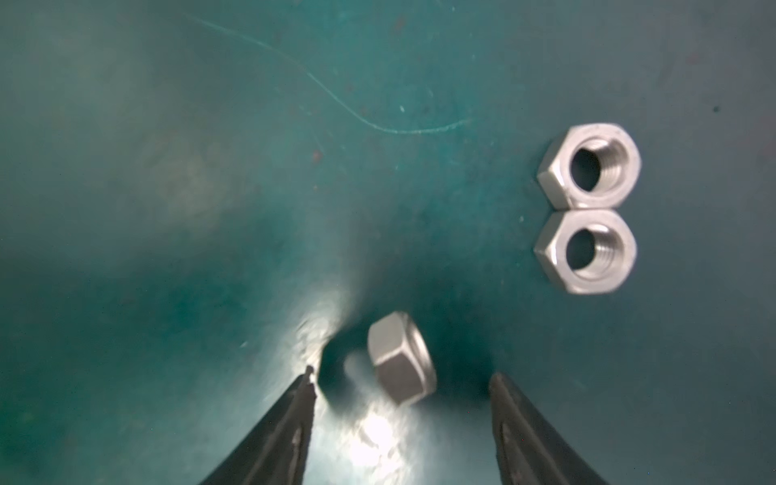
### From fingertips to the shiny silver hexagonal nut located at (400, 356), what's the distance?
25 mm.

